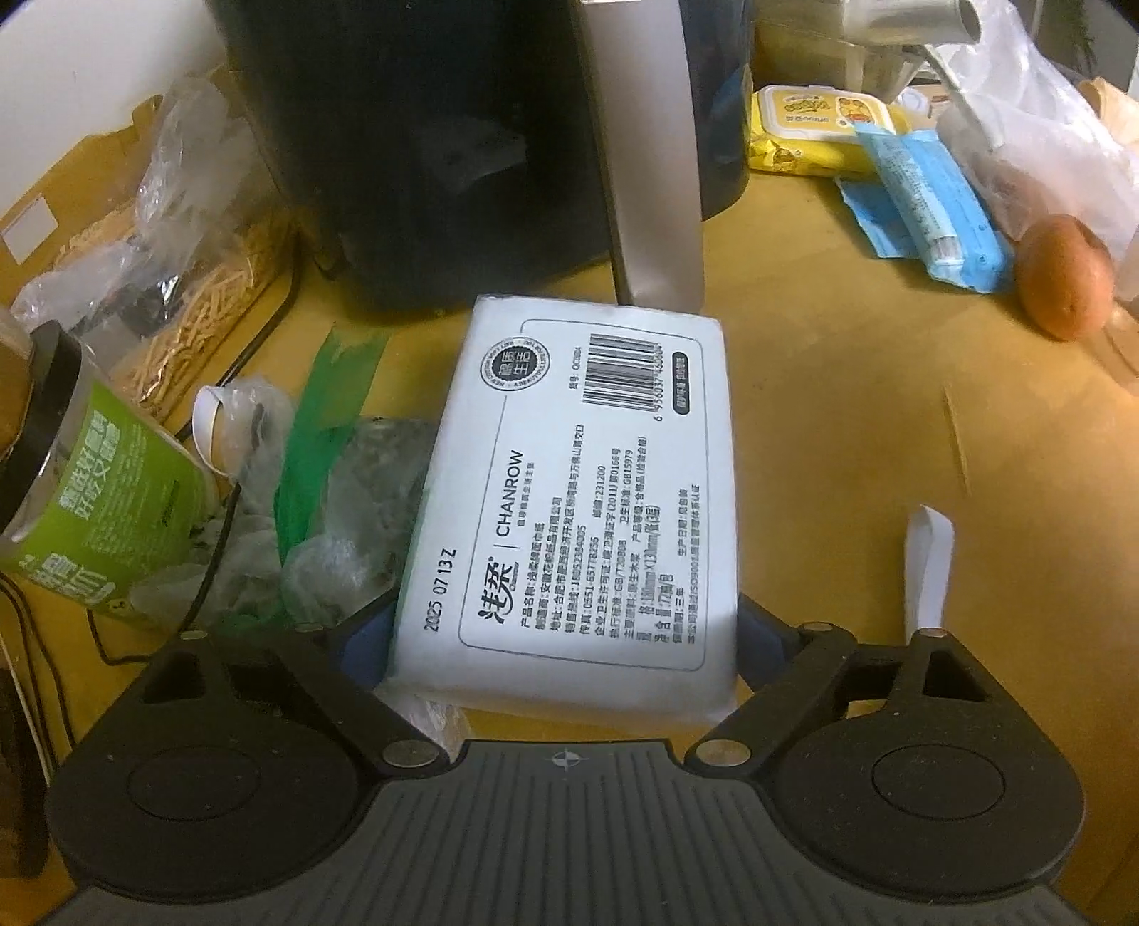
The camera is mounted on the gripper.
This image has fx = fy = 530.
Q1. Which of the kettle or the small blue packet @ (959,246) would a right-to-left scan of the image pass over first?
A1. the small blue packet

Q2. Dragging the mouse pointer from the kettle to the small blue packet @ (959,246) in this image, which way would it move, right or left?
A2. right

